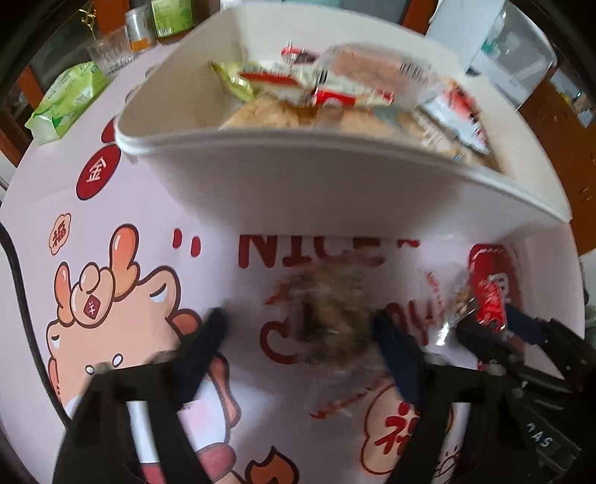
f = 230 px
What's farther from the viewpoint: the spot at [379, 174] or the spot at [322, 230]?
The spot at [322, 230].
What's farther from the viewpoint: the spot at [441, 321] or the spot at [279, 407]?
The spot at [441, 321].
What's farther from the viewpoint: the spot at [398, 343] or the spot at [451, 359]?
The spot at [451, 359].
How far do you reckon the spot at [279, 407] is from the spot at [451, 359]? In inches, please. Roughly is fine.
My estimate is 5 inches.
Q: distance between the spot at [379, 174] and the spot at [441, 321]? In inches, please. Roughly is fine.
5 inches or so.
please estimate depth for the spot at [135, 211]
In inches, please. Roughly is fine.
The depth is 5 inches.
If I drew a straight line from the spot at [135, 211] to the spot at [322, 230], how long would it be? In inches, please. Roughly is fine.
About 5 inches, straight-line.
